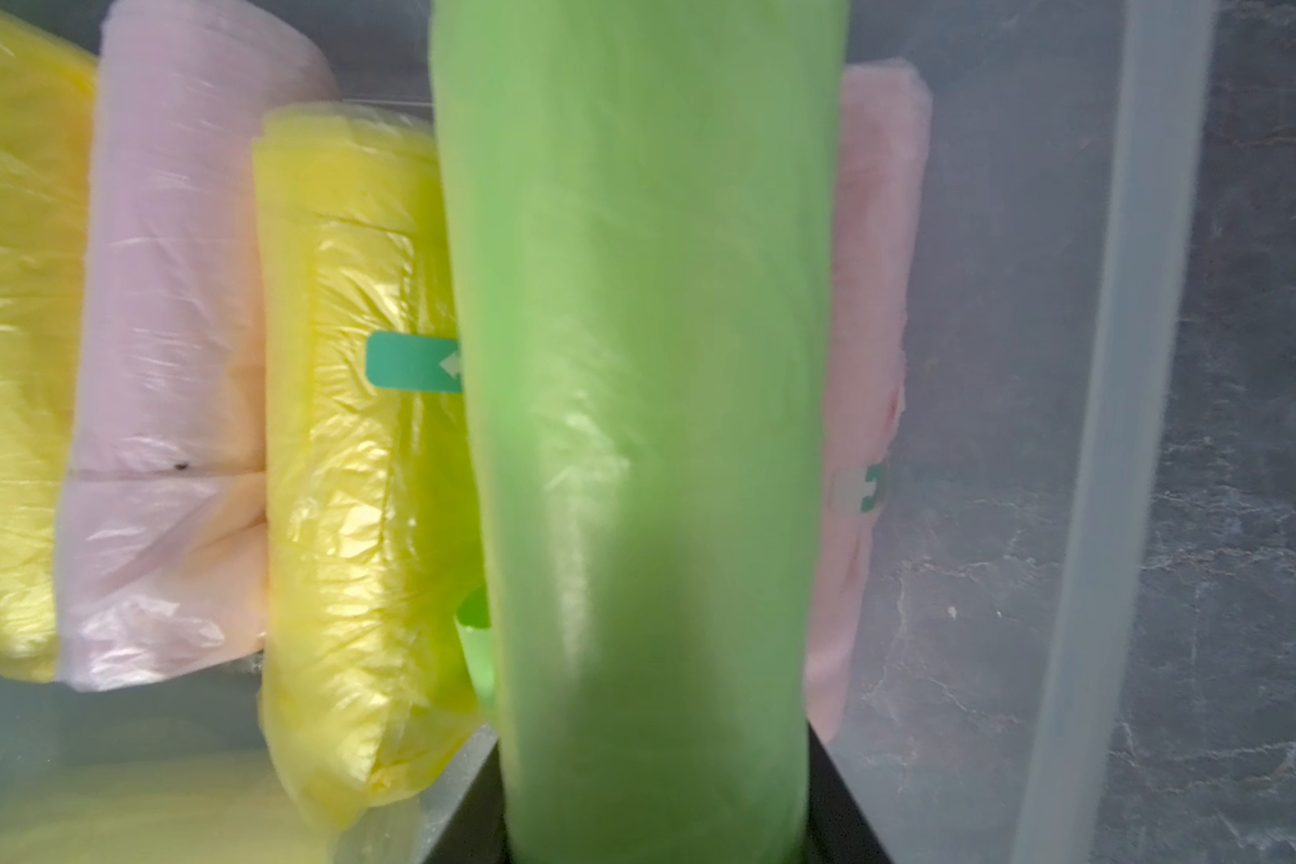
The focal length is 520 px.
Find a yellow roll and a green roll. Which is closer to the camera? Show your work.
Yellow roll: at (375, 542), depth ≈ 10.9 cm
Green roll: at (635, 116), depth ≈ 5.4 cm
Comparison: 5.4 < 10.9
Closer: green roll
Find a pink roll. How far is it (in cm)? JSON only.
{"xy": [161, 542], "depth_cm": 11.0}
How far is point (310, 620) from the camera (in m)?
0.11
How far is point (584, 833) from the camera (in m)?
0.06
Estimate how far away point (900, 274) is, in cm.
11.8
